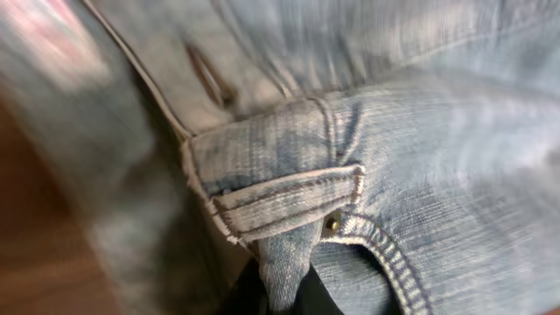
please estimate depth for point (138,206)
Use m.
I'd estimate 0.111 meters.
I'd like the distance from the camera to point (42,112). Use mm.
Depth: 101 millimeters.
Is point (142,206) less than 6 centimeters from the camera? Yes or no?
no
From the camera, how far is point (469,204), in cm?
About 18.9 centimeters from the camera.
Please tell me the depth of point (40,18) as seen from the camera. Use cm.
Somewhere near 9.8 centimeters.
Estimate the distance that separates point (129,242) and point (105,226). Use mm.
11 millimeters or so.
